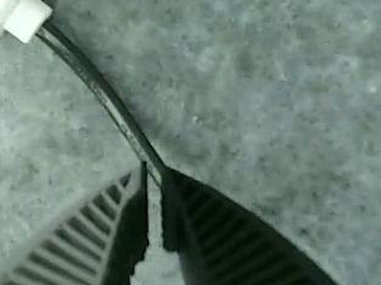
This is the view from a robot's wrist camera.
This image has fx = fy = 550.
(1) Is point [220, 38] more distant from the camera than 30cm?
Solution: no
(2) Is point [303, 74] more distant from the camera than 10cm?
Solution: yes
(3) Is point [57, 73] more distant from the camera than 5.8cm?
Solution: yes
(4) Is point [336, 55] more distant from the camera than 20cm?
Solution: no
(5) Is point [299, 104] more distant from the camera than 5.8cm?
Solution: yes
